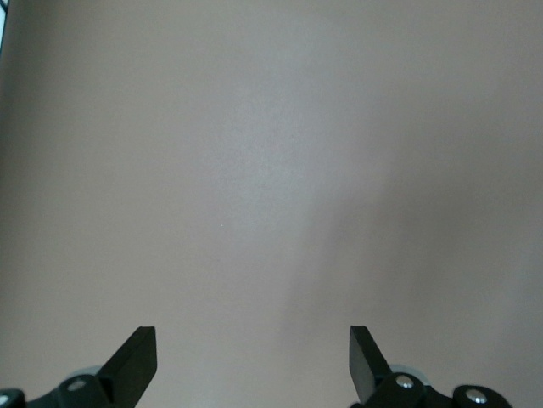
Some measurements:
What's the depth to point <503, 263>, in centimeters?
38.0
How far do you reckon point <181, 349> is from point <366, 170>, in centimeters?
33.8
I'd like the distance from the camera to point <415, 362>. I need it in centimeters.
40.3
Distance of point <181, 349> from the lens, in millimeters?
444
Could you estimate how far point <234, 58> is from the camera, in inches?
15.8
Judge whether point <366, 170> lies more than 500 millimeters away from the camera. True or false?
False
